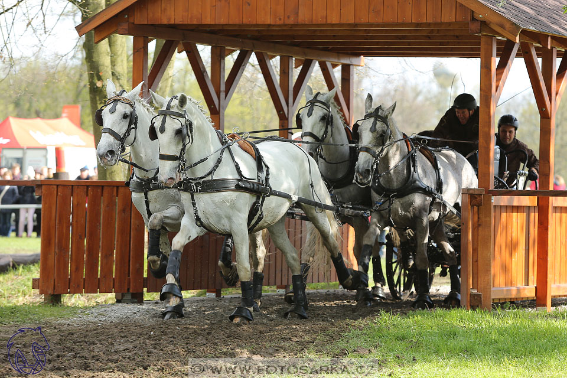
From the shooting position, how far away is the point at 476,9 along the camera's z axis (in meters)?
14.8

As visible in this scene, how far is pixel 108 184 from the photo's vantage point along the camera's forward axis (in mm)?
17609

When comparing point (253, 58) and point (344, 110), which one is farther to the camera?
point (253, 58)

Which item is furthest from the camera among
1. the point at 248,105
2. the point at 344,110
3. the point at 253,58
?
the point at 248,105

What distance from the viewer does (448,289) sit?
23.7m

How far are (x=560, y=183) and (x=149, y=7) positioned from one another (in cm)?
2664

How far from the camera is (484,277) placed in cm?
1599

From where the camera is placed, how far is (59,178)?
1795 cm

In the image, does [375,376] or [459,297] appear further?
[459,297]

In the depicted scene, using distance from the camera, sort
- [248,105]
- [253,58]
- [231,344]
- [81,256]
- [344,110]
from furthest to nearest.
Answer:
[248,105] > [253,58] > [344,110] > [81,256] > [231,344]

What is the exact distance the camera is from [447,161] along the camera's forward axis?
17.9 metres

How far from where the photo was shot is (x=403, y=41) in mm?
20203

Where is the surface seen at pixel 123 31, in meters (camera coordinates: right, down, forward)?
(-2.10, -2.06, 17.64)

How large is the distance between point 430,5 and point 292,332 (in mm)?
4356

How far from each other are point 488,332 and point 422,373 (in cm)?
294

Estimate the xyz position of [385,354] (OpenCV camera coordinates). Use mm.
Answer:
(868, 1411, 11500)

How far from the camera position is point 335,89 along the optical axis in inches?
701

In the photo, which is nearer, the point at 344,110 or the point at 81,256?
the point at 81,256

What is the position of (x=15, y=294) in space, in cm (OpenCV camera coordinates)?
(-433, 171, 2184)

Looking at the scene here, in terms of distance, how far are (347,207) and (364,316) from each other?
5.56ft

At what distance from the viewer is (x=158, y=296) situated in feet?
75.3

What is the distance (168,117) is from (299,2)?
4098 mm

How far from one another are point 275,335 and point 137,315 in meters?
3.69
